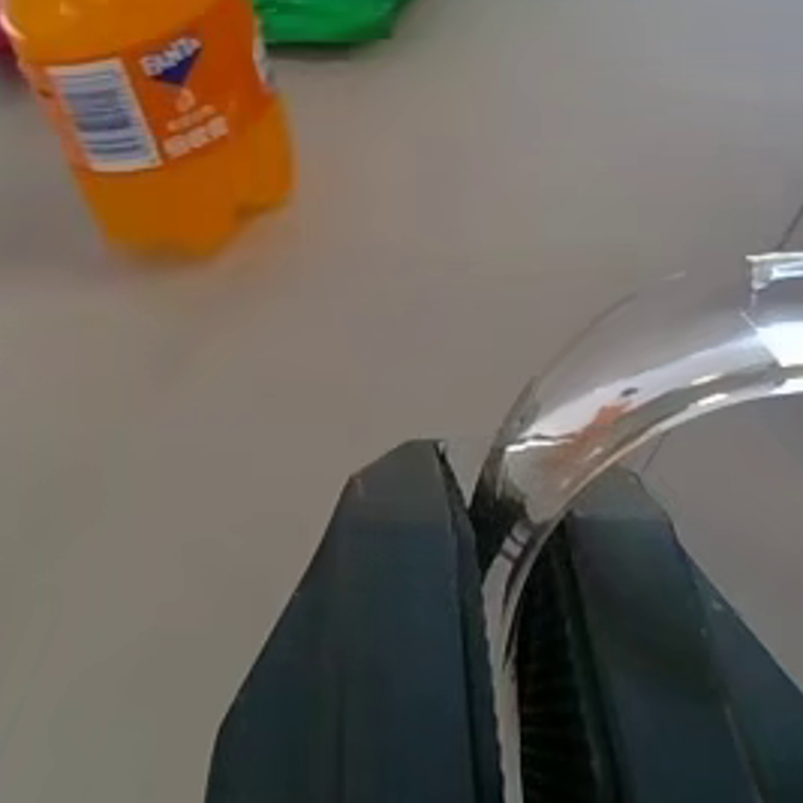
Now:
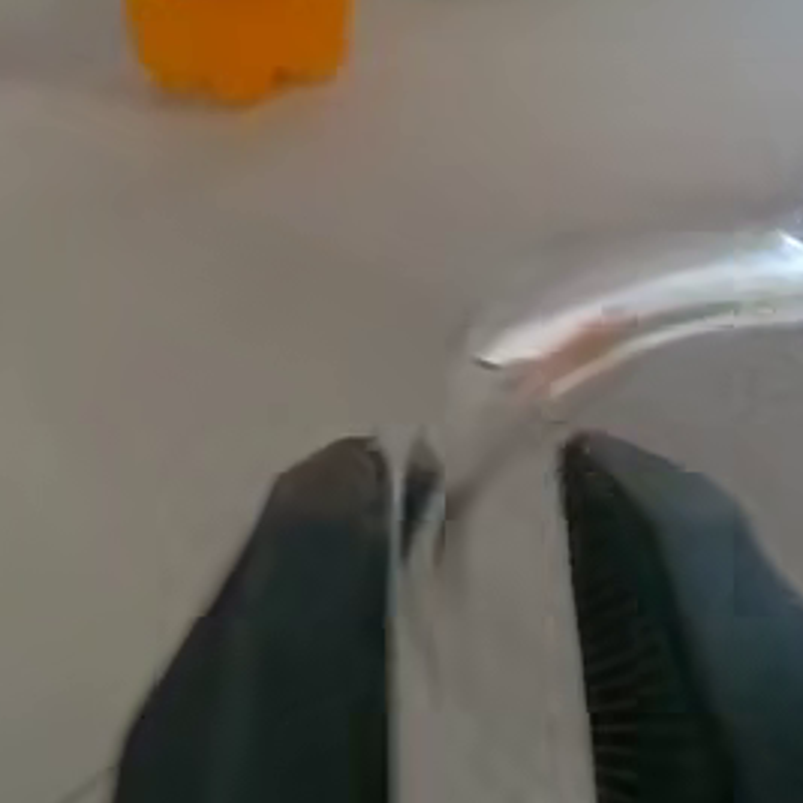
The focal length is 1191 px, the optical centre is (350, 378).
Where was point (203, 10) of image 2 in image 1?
[157, 184]
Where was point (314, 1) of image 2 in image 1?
[257, 145]
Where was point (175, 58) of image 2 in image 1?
[141, 229]
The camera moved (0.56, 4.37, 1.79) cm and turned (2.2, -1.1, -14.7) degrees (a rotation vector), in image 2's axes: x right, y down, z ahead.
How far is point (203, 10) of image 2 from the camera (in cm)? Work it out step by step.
Match in image 1: (157, 184)
Lens distortion: small
Corrected for the turn = (157, 184) rotated by (-2.2, 1.1, 14.7) degrees = (230, 191)
Parallax in y = 191 - 10 = 181 px
Pixels from centre = 191 - 378 = -187 px
Depth = (focal length × move down - pixels from centre × move ahead) / parallax = (1191 × 4.37 - (-187) × 1.79) / 181 = (5204.67 - (-334.73)) / 181 = 5539.4 / 181 = 30.6 cm
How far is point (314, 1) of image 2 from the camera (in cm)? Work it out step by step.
Match in image 1: (257, 145)
Lens distortion: small
Corrected for the turn = (257, 145) rotated by (-2.2, 1.1, 14.7) degrees = (336, 179)
Parallax in y = 179 - 1 = 178 px
Pixels from centre = 179 - 378 = -199 px
Depth = (focal length × move down - pixels from centre × move ahead) / parallax = (1191 × 4.37 - (-199) × 1.79) / 178 = (5204.67 - (-356.21)) / 178 = 5560.88 / 178 = 31.2 cm
